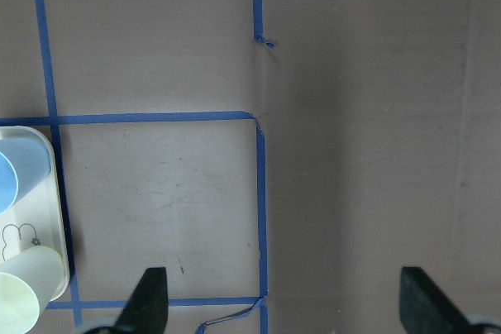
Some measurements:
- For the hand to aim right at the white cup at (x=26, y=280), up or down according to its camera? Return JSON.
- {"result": "down"}
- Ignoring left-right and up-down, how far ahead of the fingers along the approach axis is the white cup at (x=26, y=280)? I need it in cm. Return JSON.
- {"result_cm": 22.3}
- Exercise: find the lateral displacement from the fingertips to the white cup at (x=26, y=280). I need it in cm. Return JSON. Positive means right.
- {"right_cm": -25.4}
